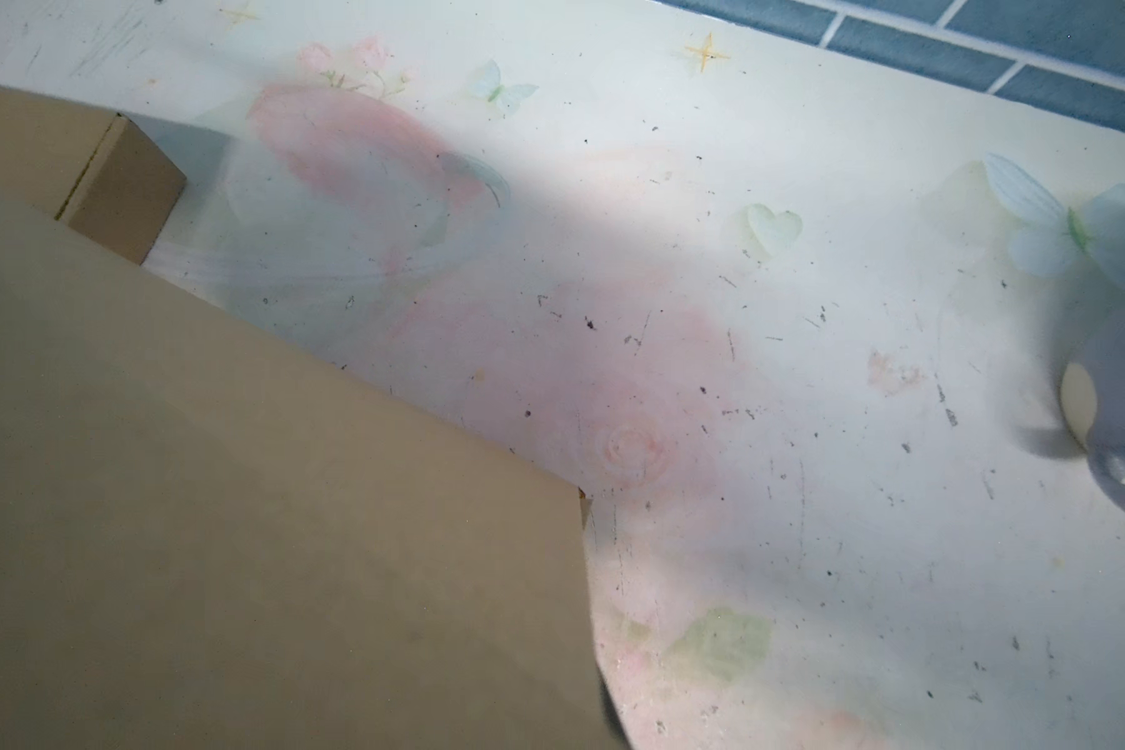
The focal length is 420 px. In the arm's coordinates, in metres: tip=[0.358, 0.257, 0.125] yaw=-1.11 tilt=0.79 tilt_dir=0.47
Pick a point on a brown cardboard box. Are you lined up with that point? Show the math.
Brown cardboard box: at (69, 157)
Spot straight below the gripper: (533, 587)
Gap right in the image ≈ -0.234 m
Gap up in the image ≈ 0.192 m
Image right, in the arm's axes = (cos(yaw), sin(yaw)) = (cos(-1.11), sin(-1.11)) = (0.445, -0.896)
Image up, in the arm's axes = (-sin(yaw), cos(yaw)) = (0.896, 0.445)
Move = gap right × image right + gap up × image up = -0.234 × (0.445, -0.896) + 0.192 × (0.896, 0.445) = (0.068, 0.295) m
Goal = tip + move = (0.358, 0.257) + (0.068, 0.295) = (0.426, 0.552) m
Distance to move = √(0.068² + 0.295²) = 0.303 m
Lined up (within 0.02 m)? 0.303 ≥ 0.02, so no
